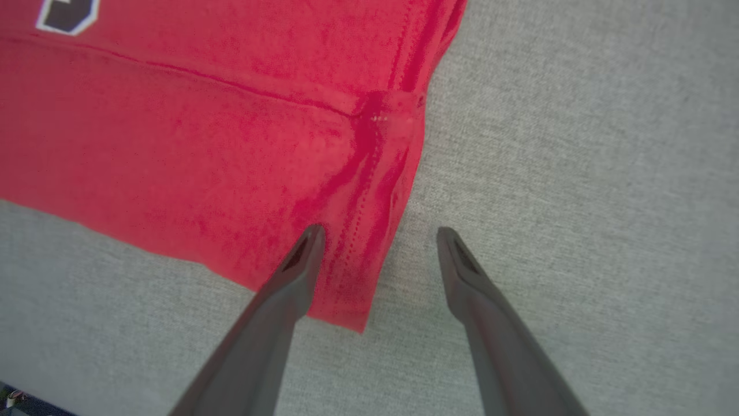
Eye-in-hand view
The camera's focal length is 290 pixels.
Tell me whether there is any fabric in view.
Yes, there is.
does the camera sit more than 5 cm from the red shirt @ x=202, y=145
Yes.
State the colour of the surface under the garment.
The surface under the garment is grey.
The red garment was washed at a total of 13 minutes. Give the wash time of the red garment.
13 minutes
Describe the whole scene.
A red garment with visible seams lies on a plain grey surface, filling the upper left of the view. Two dark gripper fingers reach in from the bottom, one of them overlapping the garment's lower corner. Part of a pale printed mark shows on the garment near the top left.
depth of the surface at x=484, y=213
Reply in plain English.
About 11.9 cm.
